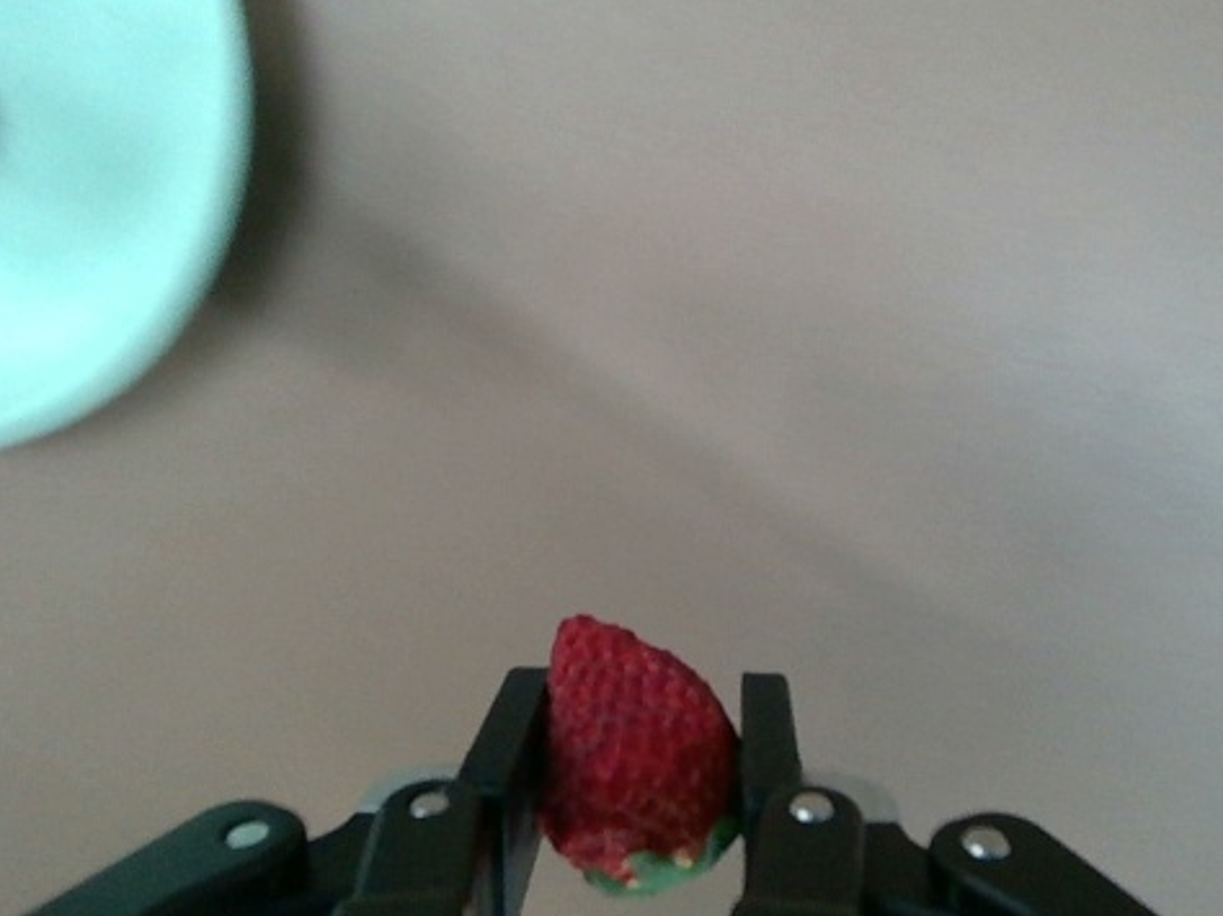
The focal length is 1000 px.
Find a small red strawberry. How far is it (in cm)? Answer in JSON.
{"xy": [643, 744], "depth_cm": 13.3}
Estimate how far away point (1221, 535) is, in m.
0.293
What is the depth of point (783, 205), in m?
0.265
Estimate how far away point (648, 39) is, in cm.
25.3
